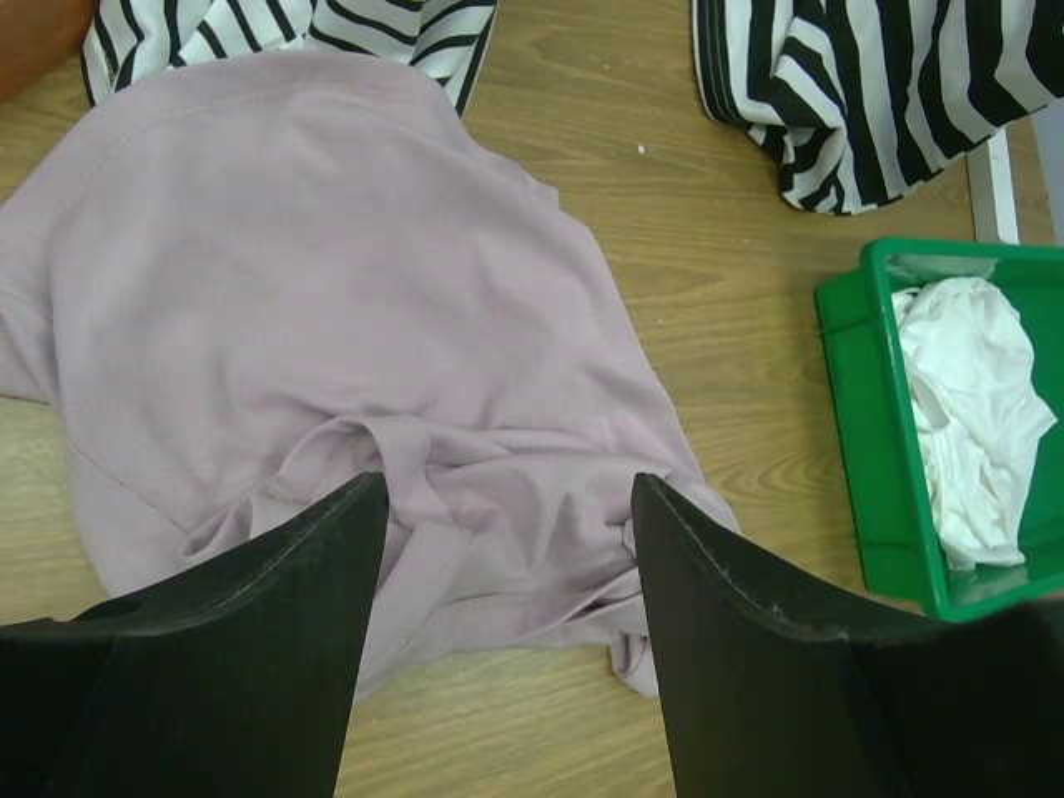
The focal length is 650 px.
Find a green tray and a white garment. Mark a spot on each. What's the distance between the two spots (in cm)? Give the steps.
Green tray: at (848, 399), depth ~ 44.3 cm
White garment: at (971, 399), depth ~ 49.1 cm
Difference in the image plane ~ 11.8 cm
Depth difference = 49.1 - 44.3 = 4.8 cm
Total distance = sqrt(difference in the image plane**2 + depth difference**2) = sqrt(11.8**2 + 4.8**2) = 12.7 cm
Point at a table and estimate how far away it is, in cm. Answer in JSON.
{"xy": [733, 250], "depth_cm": 44.1}
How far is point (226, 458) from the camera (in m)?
0.289
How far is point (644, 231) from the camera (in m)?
0.410
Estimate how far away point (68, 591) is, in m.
0.261
